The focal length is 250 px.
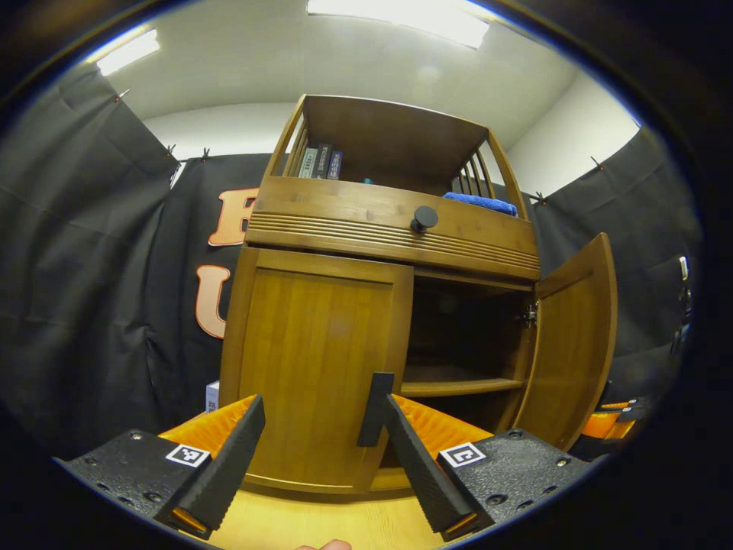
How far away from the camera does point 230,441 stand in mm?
73

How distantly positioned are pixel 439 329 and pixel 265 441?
625 millimetres

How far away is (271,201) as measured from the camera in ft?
1.239

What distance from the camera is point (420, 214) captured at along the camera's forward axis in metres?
0.366

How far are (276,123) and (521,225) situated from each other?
1.796 metres

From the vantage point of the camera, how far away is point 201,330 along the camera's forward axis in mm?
814

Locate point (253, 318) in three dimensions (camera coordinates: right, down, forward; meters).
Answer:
(-0.165, 0.073, 0.325)

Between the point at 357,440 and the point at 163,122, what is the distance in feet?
9.935

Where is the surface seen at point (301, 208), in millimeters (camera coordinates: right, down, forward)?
(-104, -127, 381)

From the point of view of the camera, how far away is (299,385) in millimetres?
316

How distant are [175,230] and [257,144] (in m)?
0.785

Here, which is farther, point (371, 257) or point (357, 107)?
point (357, 107)

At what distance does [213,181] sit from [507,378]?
1390 millimetres

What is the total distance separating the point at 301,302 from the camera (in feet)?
1.130

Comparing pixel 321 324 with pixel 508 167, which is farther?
pixel 508 167

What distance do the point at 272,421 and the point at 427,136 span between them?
92.5 cm

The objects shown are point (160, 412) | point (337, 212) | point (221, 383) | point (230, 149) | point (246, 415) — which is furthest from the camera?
point (230, 149)

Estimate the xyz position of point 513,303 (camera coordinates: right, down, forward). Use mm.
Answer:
(338, 70, 481)

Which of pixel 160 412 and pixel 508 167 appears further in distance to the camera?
pixel 160 412

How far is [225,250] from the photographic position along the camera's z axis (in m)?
0.865

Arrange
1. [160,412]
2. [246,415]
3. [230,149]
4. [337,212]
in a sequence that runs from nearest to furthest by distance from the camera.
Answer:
[246,415] < [337,212] < [160,412] < [230,149]

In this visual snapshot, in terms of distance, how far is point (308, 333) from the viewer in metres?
0.337

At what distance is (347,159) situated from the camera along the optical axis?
0.815 m
